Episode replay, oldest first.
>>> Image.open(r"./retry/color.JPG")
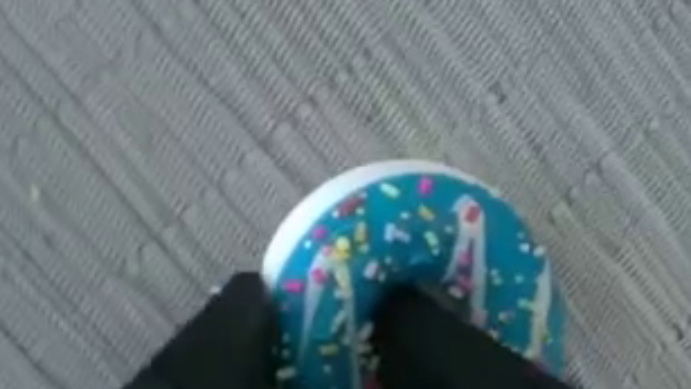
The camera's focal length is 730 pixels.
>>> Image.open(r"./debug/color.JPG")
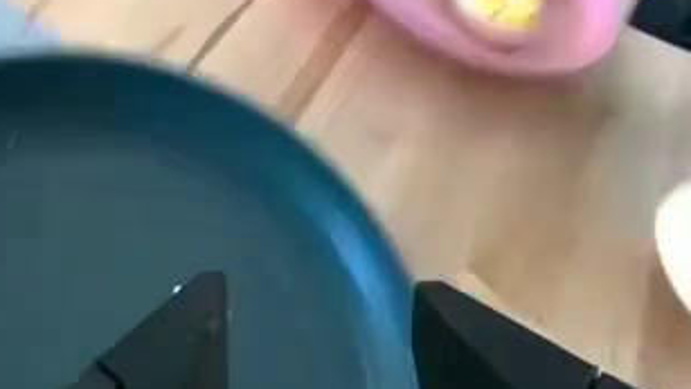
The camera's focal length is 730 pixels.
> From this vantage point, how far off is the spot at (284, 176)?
24.1 centimetres
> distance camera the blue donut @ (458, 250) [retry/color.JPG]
10.6 centimetres
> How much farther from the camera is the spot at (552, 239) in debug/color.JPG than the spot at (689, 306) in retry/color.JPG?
19.2 centimetres
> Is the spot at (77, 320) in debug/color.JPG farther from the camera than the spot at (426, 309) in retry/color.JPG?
yes
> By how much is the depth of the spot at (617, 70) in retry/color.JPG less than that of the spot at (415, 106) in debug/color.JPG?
19.0 centimetres
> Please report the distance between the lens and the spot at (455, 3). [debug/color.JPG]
36.2 centimetres
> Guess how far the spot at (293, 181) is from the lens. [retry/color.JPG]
11.5 centimetres
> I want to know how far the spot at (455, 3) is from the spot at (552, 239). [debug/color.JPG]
12.3 centimetres
